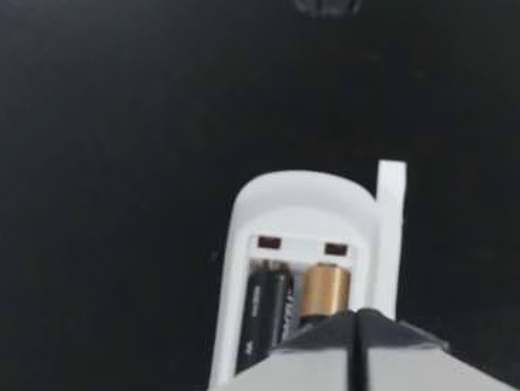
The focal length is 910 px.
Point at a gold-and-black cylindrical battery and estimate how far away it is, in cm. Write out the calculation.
Pixel: (326, 283)
Endpoints: (302, 294), (348, 297)
Apparent size = sqrt((348 - 302)**2 + (297 - 294)**2) = 46 px
Actual size ~ 1.4 cm
Depth = focal length * actual size / apparent size = 910 * 1.4 / 46 = 27.7 cm
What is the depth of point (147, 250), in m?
0.295
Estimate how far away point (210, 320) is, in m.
0.288
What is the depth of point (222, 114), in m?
0.312
